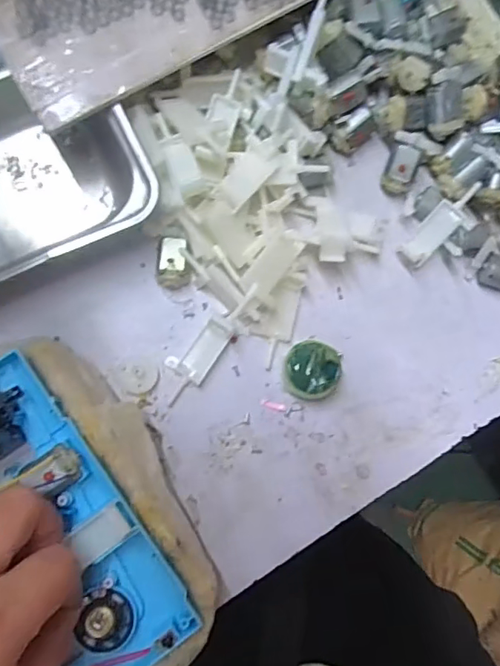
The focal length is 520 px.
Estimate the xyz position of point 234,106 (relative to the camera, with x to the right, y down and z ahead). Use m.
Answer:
(-0.009, -0.131, 0.300)

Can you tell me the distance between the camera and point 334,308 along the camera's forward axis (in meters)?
0.321

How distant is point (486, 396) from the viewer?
1.058 feet

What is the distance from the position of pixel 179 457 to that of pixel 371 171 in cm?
21.9

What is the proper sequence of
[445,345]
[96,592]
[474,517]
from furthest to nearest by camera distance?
[474,517] → [445,345] → [96,592]

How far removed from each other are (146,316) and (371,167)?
0.175m

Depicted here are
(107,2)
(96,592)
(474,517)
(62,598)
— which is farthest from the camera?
(474,517)

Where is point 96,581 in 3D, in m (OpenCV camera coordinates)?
(-0.074, 0.120, 0.251)

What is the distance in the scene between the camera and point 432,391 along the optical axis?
0.321 metres

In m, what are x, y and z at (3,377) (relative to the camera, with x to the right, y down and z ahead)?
(-0.125, 0.022, 0.262)

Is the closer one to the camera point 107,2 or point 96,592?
point 96,592

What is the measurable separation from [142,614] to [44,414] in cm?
11.0

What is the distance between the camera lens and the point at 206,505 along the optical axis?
0.298 meters

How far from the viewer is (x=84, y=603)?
0.248 meters

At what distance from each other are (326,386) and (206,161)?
0.145m

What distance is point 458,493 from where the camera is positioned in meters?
0.985

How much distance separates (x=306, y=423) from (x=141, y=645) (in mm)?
143

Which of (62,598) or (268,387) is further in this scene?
(268,387)

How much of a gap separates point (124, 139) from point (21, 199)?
0.075m

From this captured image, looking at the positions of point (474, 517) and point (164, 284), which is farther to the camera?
point (474, 517)

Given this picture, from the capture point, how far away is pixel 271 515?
29.8 centimetres

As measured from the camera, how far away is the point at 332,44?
306 mm

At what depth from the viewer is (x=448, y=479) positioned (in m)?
0.992
